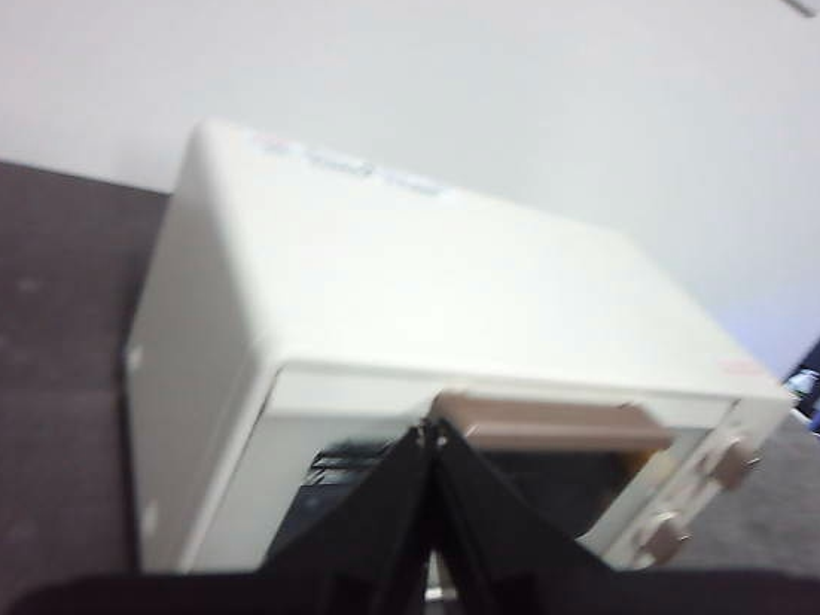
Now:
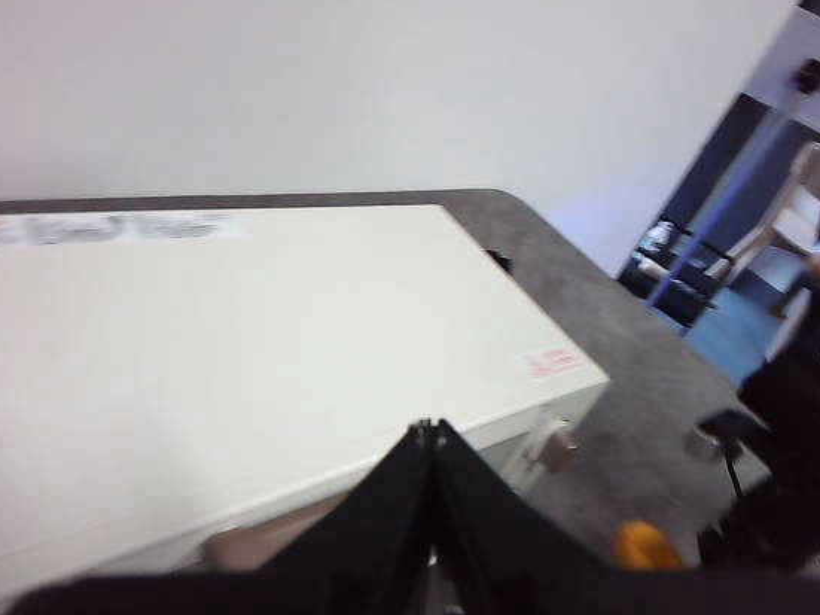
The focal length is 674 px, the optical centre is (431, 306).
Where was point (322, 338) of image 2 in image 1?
[530, 287]
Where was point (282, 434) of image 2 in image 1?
[502, 334]
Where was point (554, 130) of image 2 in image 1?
[713, 236]
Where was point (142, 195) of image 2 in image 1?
hidden
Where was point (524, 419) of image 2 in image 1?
[712, 410]
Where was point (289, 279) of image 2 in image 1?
[500, 242]
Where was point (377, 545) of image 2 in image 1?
on the gripper
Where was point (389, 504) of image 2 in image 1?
on the gripper
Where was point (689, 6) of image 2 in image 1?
out of view
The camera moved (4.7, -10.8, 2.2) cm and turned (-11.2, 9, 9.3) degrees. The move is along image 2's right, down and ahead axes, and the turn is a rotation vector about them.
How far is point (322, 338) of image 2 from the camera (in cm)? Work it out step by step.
In image 1: (530, 287)
Lens distortion: small
Corrected for the turn = (530, 287) rotated by (11.2, -9, -9.3) degrees = (409, 146)
Disparity in y = 146 - 338 = -192 px
Pixels from centre = 146 - 306 = -160 px
Depth = (focal length * move down - pixels from centre * move ahead) / disparity = (674 * (-10.8) - (-160) * 2.2) / (-192) = (-7279.2 - (-352)) / (-192) = -6927.2 / (-192) = 36.1 cm
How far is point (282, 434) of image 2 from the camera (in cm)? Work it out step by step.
In image 1: (502, 334)
Lens distortion: small
Corrected for the turn = (502, 334) rotated by (11.2, -9, -9.3) degrees = (389, 199)
Disparity in y = 199 - 434 = -235 px
Pixels from centre = 199 - 306 = -107 px
Depth = (focal length * move down - pixels from centre * move ahead) / disparity = (674 * (-10.8) - (-107) * 2.2) / (-235) = (-7279.2 - (-235.4)) / (-235) = -7043.8 / (-235) = 30.0 cm
